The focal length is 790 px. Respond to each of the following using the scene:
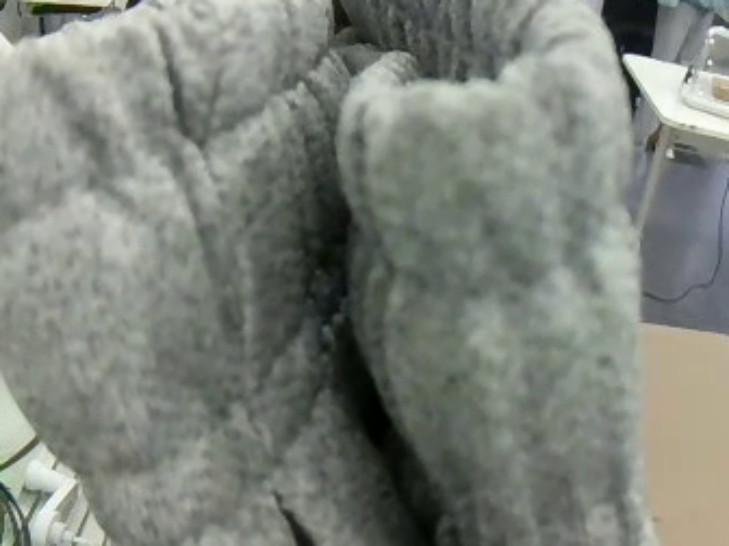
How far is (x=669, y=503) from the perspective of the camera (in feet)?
2.069

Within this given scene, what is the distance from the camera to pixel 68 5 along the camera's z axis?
7.136 feet

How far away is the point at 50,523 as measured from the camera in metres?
0.696

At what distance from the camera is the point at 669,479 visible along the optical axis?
65.6 cm

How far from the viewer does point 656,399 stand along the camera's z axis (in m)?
0.756

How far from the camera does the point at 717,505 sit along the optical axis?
2.066 feet

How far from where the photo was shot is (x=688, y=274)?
2.762m

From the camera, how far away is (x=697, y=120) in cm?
163.3

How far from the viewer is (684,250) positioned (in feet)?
9.573
